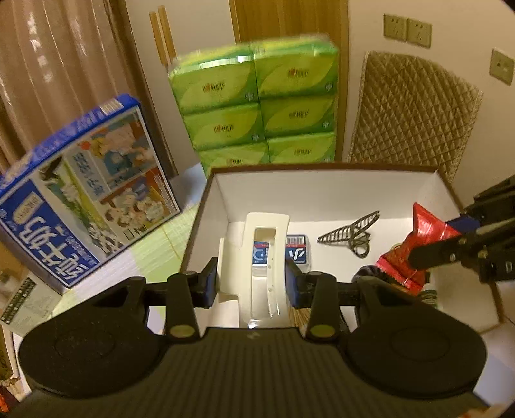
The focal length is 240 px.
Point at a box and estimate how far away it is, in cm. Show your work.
Location: (235, 125)
Edge pixels: (188, 133), (262, 121)
Apparent span = √((262 - 188)² + (133 - 121)²) = 75 px
True span ≈ 12.9 cm
Distance from the camera = focal length · true span / apparent span = 240 · 12.9 / 75 = 41.3 cm
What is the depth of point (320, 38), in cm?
31.4
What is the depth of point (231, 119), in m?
0.380
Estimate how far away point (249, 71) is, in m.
0.318
